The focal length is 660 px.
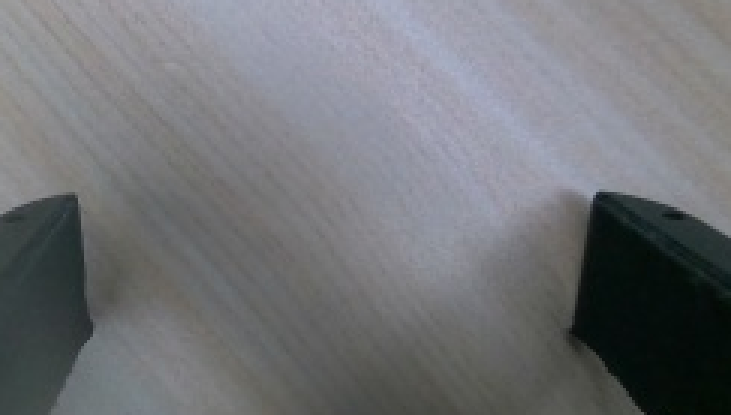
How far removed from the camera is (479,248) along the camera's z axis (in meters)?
0.108

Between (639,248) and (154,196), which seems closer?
(639,248)

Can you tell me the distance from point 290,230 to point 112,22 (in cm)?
4.4

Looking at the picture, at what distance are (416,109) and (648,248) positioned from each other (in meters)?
0.040

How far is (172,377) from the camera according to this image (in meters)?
0.105

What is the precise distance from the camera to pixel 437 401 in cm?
10.9

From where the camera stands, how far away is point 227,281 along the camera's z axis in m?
0.105

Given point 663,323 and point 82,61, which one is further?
point 82,61

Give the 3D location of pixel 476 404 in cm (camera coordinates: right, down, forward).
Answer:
(1.7, 3.2, 10.9)

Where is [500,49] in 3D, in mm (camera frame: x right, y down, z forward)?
(21, -25, 106)

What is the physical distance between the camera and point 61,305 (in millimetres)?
79

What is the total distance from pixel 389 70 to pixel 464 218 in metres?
0.026

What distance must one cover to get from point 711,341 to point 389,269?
0.047m

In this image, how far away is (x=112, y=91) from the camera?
0.101m

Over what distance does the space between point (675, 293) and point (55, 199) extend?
0.081m

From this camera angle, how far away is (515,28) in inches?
4.19

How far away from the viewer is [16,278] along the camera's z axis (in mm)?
67

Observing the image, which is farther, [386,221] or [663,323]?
[386,221]

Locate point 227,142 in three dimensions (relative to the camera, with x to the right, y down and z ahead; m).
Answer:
(-0.022, -0.010, 0.103)

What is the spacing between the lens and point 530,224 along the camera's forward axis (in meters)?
0.108
